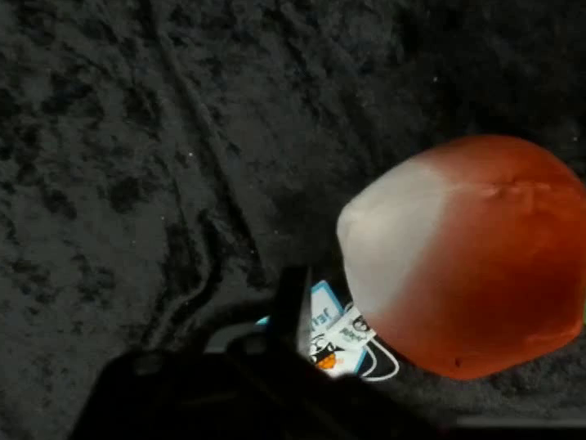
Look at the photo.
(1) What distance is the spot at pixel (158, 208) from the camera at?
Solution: 9.3 inches
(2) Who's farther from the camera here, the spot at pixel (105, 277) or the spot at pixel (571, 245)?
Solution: The spot at pixel (105, 277)
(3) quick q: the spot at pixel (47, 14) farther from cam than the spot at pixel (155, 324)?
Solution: No
